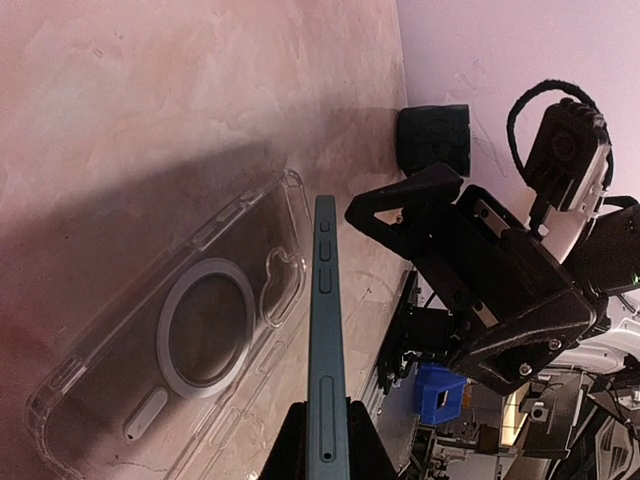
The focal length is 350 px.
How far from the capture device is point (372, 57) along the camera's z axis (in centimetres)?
30.1

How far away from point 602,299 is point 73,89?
1.020 feet

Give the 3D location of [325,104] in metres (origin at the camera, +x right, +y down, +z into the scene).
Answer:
(0.003, -0.086, 0.213)

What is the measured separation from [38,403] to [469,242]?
8.61 inches

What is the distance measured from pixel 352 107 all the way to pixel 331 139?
52 mm

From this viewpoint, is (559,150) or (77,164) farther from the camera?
(559,150)

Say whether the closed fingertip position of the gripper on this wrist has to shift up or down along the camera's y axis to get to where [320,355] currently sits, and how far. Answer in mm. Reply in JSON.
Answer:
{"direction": "up", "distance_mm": 26}

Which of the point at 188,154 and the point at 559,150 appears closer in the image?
the point at 188,154

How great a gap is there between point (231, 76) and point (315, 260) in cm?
8.5

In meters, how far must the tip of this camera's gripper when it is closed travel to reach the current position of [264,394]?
0.087

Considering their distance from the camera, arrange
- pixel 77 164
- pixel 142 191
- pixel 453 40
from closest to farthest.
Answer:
1. pixel 77 164
2. pixel 142 191
3. pixel 453 40

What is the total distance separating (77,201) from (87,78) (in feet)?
0.111

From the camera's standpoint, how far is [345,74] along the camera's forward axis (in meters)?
0.242

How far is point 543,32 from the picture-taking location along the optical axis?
384mm

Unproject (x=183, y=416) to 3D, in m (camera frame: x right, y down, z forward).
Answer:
(-0.053, 0.067, 0.117)

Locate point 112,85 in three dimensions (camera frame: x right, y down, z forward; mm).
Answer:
(-60, -44, 82)

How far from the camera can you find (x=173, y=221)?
4.37 inches

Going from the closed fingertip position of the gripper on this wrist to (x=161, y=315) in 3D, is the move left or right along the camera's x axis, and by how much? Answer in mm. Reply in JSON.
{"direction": "left", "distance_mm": 54}

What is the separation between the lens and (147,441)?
0.325 feet

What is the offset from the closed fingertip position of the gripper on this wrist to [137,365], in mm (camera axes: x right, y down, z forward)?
(-60, -11, 3)

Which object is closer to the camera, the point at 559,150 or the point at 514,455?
the point at 559,150

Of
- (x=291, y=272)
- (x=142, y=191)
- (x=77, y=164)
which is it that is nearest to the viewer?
(x=77, y=164)

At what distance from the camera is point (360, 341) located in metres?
0.318

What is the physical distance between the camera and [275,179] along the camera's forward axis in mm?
169

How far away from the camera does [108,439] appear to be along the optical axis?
0.276 ft

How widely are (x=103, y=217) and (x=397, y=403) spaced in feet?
1.808

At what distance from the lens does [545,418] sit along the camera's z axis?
0.704 meters
